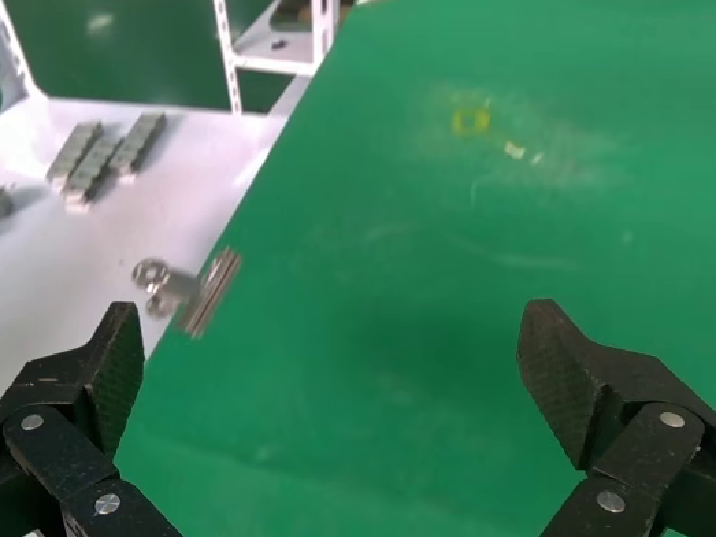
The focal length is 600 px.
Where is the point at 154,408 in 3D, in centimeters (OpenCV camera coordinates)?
(-11.8, 8.1, 33.2)

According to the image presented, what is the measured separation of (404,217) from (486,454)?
19.4 cm

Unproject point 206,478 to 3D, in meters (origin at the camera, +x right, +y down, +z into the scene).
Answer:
(-0.080, 0.110, 0.303)

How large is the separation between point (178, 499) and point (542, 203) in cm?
33.1

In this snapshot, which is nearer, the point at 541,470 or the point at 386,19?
the point at 541,470

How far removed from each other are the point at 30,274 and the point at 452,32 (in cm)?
52.4

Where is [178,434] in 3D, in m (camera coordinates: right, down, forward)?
(-0.100, 0.093, 0.321)

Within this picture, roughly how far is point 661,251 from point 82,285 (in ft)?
1.674

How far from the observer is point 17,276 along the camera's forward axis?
1.932 ft

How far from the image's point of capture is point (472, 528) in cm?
29.0

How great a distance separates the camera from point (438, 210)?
1.511 feet

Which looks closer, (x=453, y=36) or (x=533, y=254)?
(x=533, y=254)

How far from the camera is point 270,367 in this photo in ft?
1.164

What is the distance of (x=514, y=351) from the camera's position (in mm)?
367

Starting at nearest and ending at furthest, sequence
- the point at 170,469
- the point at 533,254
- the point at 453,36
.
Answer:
the point at 170,469
the point at 533,254
the point at 453,36

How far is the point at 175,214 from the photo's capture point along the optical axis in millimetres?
657

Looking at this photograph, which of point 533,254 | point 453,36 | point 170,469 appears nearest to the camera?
point 170,469

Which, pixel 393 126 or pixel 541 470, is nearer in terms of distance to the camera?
pixel 541 470

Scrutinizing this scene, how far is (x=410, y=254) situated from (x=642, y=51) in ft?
1.251

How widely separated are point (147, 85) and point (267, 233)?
2.215m

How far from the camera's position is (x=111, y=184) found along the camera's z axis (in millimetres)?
693

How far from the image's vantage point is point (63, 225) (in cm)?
64.5

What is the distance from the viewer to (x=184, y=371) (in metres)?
0.351
